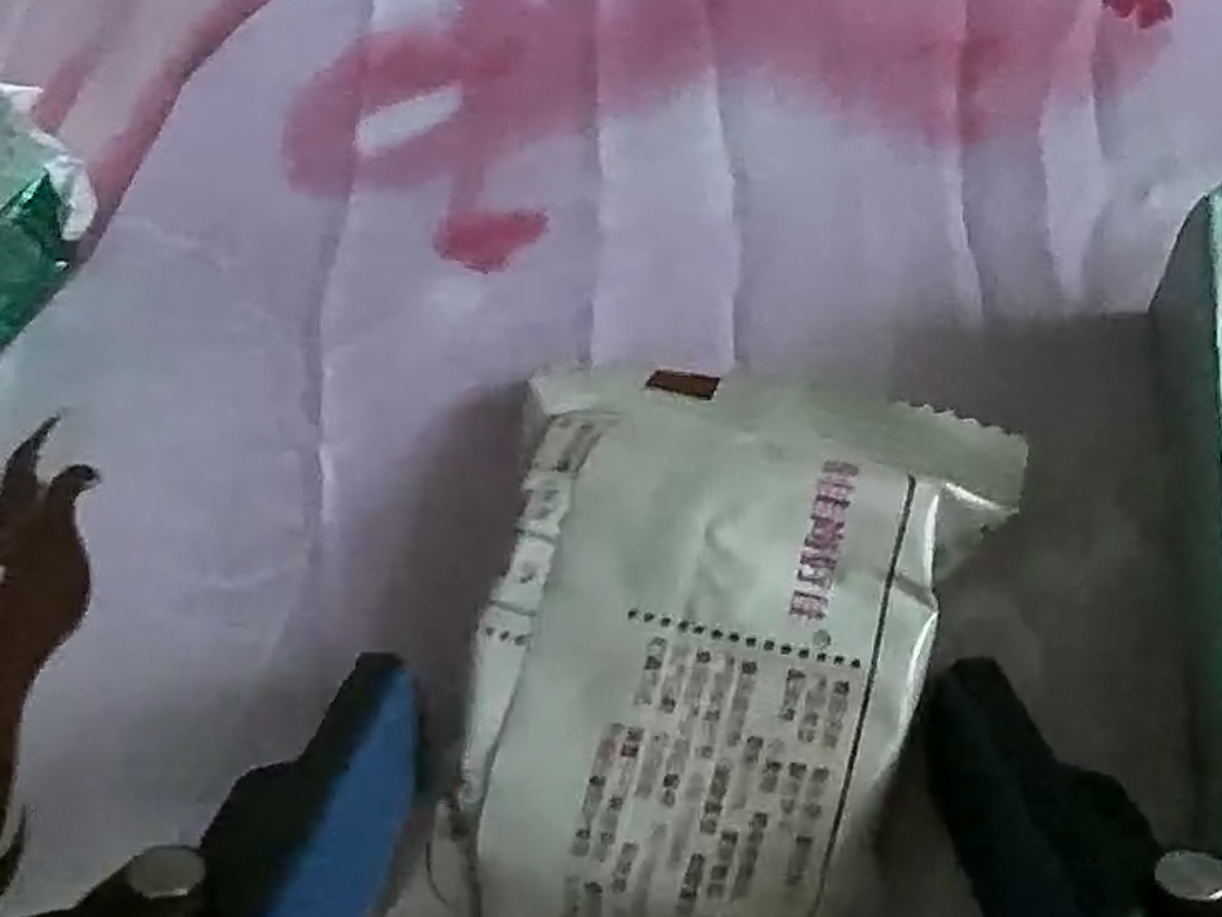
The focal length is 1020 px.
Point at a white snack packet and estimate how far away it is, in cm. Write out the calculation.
Location: (708, 625)
Edge pixels: (473, 659), (899, 761)
Size in pixels = sqrt((899 - 473)^2 + (761 - 659)^2) = 438 px
True size ≈ 4.9 cm
Distance = focal length * true size / size in pixels = 1020 * 4.9 / 438 = 11.4 cm
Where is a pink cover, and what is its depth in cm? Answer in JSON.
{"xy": [855, 55], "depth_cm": 16.4}
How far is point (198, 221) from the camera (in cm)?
17.4
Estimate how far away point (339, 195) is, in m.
0.170
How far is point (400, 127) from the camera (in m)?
0.174
